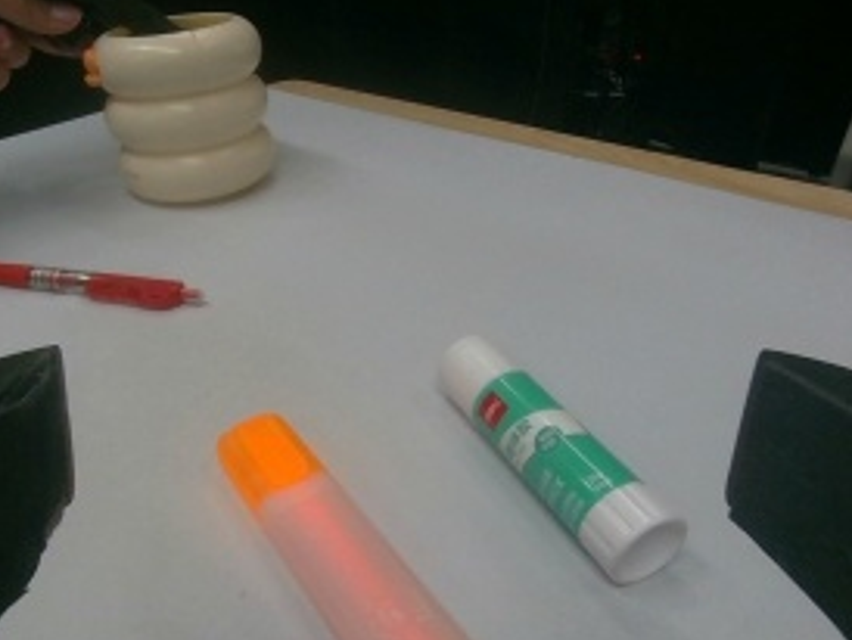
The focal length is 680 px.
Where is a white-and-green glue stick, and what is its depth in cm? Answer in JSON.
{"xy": [561, 455], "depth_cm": 20.1}
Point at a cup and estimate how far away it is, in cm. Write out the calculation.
Pixel: (185, 110)
Edges: (166, 33), (209, 199)
Apparent span = sqrt((209 - 166)^2 + (199 - 33)^2) = 171 px
Real span ≈ 9.7 cm
Depth = focal length * real span / apparent span = 680 * 9.7 / 171 = 38.6 cm
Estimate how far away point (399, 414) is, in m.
0.254
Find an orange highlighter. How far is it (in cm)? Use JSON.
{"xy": [356, 576], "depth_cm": 17.8}
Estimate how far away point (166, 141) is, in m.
0.401
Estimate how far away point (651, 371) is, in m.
0.266
